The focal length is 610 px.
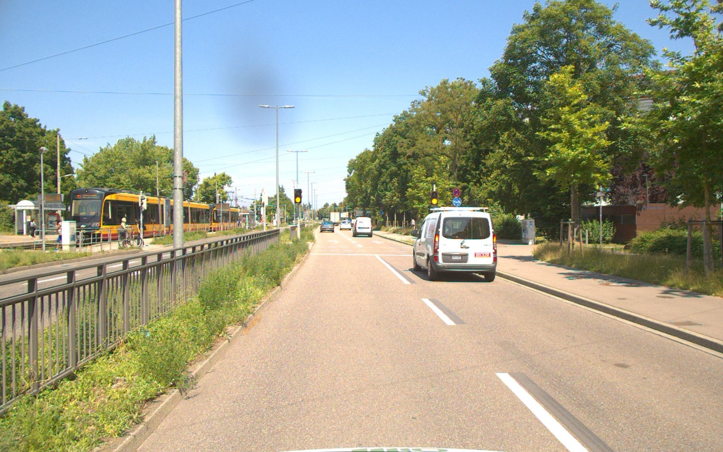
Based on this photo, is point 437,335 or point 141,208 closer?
point 437,335

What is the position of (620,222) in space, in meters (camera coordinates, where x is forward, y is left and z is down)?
(35.56, -14.80, 0.04)

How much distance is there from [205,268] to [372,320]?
11.5ft

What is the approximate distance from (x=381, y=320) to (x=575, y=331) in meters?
2.81

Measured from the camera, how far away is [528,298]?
1238 cm

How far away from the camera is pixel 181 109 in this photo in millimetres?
10698

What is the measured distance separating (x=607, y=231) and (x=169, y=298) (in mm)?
30464

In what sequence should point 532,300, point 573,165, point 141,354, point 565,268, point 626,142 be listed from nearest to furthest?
point 141,354, point 532,300, point 565,268, point 573,165, point 626,142

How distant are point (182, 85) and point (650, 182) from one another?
1079 centimetres

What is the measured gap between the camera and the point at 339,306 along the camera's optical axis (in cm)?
1086

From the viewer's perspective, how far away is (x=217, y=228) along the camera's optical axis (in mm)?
65196

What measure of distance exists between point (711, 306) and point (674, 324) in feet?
6.75

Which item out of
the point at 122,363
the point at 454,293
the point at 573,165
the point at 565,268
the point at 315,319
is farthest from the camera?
the point at 573,165

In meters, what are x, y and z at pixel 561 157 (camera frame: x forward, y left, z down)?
(20.31, -6.48, -2.08)

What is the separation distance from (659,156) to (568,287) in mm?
3462

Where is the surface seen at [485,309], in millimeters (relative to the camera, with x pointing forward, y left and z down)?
(10592, -2056, 1446)

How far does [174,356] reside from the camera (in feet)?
17.0

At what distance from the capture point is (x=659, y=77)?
1327 centimetres

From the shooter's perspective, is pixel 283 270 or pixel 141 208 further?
pixel 141 208

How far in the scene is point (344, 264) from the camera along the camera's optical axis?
2122 centimetres

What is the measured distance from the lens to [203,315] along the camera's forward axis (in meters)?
8.07

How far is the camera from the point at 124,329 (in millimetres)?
6803
